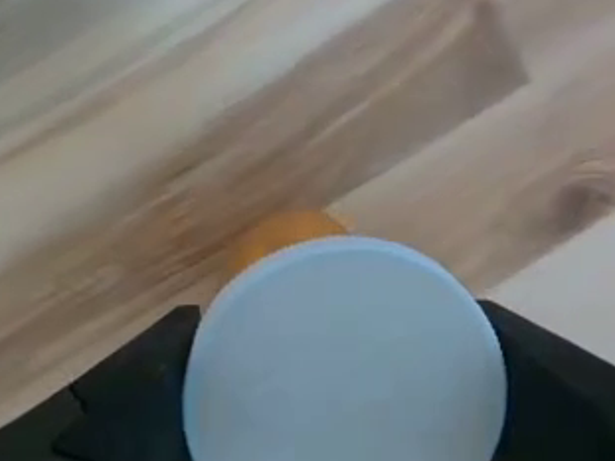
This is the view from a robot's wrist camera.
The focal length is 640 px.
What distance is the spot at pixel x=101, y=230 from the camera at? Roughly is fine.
It's about 16 centimeters away.
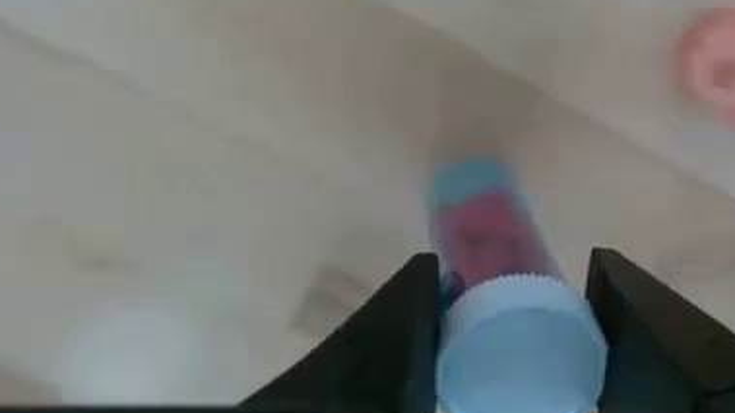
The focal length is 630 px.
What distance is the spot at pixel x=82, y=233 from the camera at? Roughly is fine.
It's about 17 centimeters away.
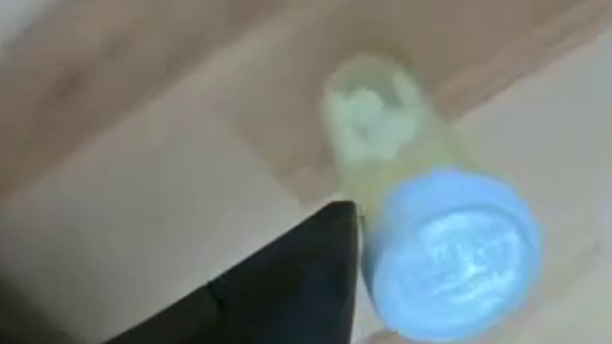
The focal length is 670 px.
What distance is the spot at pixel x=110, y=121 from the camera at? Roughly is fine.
It's about 16 centimeters away.
